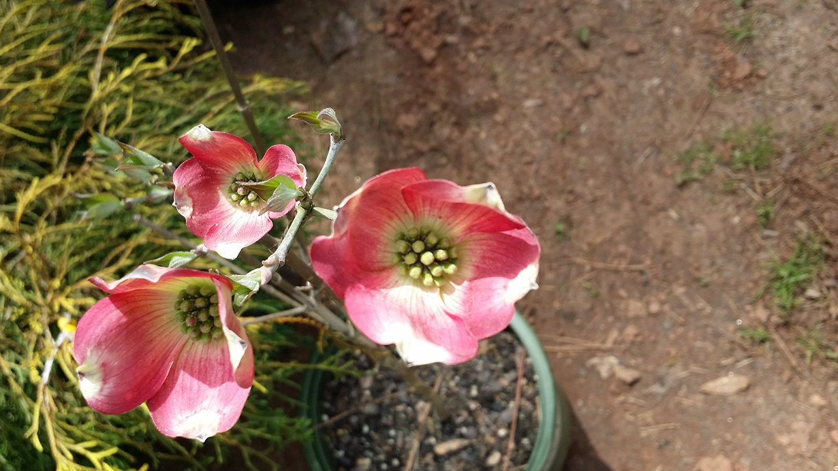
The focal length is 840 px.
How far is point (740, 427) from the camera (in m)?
0.73
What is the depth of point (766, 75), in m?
0.79
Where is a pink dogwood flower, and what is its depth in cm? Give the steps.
Location: (428, 263)
Endpoints: (316, 239), (533, 288)
Apparent size = sqrt((533 - 316)^2 + (288 - 239)^2) = 222 px
True size ≈ 9.9 cm
Depth = focal length * true size / apparent size = 840 * 9.9 / 222 = 37.5 cm
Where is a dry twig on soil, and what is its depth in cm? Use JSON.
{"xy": [512, 425], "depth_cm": 67.1}
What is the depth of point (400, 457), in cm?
68.8
